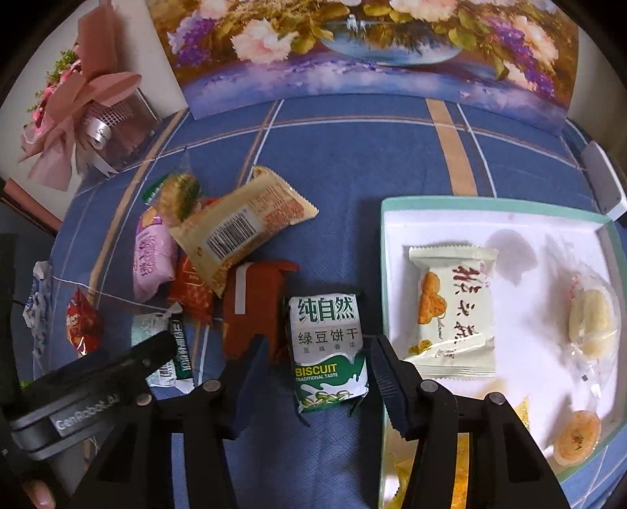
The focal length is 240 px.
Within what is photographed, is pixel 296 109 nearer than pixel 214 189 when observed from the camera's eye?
No

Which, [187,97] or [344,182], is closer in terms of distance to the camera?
[344,182]

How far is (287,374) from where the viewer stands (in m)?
0.15

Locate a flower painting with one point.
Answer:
(372, 51)

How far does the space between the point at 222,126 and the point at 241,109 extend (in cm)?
4.2

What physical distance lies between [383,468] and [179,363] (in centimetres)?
16.0

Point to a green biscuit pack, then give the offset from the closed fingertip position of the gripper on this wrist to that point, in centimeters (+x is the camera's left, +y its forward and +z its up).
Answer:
(329,352), offset (-0.6, -0.3, -0.6)

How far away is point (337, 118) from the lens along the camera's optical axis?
0.23 m

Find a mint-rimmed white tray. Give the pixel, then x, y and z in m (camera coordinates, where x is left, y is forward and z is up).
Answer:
(392, 219), at (-0.054, 0.166, 0.040)

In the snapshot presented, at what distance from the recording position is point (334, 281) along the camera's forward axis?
0.17 meters

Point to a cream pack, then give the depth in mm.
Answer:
(455, 309), 127 mm

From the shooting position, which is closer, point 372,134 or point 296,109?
point 372,134

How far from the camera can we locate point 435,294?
13.2 cm

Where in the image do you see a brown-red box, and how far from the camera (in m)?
(255, 305), 0.150 m

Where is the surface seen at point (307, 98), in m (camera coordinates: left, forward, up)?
(0.014, 0.263, 0.242)

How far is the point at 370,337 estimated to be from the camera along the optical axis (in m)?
0.15

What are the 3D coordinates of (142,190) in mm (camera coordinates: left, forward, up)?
(259, 270, 126)

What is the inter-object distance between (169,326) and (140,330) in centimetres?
3.3

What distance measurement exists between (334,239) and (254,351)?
11.3 cm

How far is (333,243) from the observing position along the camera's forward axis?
18.1cm

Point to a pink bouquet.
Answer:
(86, 114)

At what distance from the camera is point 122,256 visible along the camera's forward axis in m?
0.23

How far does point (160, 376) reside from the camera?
0.14 metres
